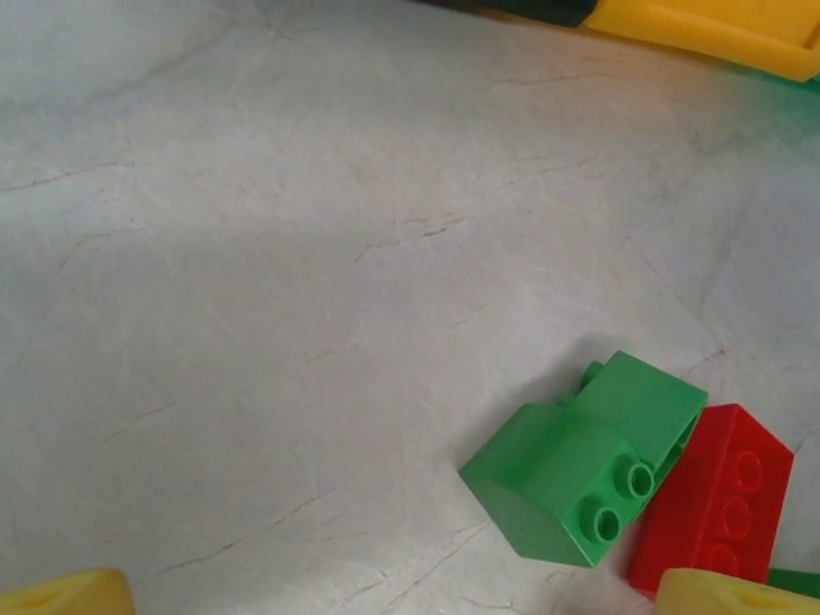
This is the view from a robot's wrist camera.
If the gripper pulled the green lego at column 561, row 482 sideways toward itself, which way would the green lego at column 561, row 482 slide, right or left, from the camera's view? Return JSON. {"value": "left"}
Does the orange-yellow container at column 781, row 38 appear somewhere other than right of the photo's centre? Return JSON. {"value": "no"}
